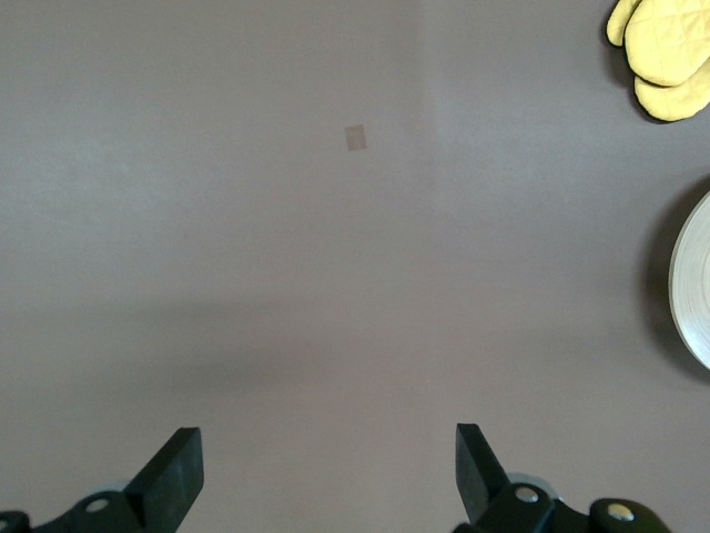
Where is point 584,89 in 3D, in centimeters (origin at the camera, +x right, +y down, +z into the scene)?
(27.9, -22.5, 52.7)

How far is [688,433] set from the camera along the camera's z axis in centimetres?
58.2

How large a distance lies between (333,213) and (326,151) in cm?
7.7

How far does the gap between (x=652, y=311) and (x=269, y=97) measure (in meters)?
0.566

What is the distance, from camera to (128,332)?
1.845 ft

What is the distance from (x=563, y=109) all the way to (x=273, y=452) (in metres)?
0.583

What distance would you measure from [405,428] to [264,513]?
0.231 metres

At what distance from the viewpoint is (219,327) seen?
22.10 inches

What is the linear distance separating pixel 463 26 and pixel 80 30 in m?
0.465

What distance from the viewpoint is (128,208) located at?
0.543m

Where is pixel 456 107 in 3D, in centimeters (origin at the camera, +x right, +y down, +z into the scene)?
(12.1, -20.3, 52.9)

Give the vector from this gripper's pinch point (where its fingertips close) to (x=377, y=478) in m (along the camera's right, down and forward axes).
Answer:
(0.037, 0.221, 0.422)

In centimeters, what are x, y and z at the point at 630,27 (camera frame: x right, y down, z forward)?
(31.5, -28.3, 49.4)

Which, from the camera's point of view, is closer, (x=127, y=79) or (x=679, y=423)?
(x=127, y=79)

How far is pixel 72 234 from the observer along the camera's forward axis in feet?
1.795

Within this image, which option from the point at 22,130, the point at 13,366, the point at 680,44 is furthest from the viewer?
the point at 13,366

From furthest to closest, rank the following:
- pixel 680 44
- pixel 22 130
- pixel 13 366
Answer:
pixel 13 366
pixel 22 130
pixel 680 44

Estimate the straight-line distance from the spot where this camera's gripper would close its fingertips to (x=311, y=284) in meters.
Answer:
0.395

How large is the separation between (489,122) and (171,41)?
40.3 cm

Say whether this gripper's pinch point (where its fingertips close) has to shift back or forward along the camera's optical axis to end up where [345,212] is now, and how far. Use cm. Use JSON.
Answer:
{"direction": "forward", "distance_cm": 37.8}

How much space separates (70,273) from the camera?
0.553 metres

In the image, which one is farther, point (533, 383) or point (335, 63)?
point (533, 383)

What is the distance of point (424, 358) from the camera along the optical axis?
566 millimetres

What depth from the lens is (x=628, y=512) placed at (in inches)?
3.66

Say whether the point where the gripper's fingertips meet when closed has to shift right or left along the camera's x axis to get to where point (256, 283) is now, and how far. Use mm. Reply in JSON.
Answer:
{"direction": "left", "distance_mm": 121}

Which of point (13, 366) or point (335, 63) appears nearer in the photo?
point (335, 63)

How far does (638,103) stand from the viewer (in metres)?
0.530
